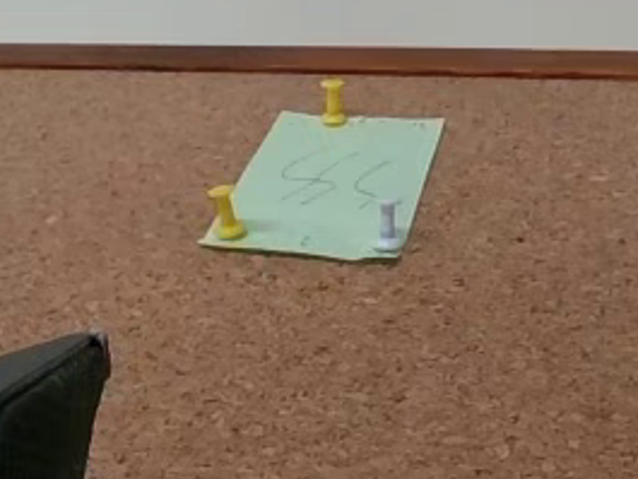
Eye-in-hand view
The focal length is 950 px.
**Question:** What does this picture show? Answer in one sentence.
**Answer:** A pale green piece of paper with handwritten marks is pinned to a cork board by two yellow push pins and one white push pin, with a dark gripper finger at the lower left.

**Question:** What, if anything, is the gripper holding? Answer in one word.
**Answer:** Nothing

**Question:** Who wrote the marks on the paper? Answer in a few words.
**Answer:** Can't tell from the photo

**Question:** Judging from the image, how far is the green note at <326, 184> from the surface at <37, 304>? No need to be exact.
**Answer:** 80 millimetres

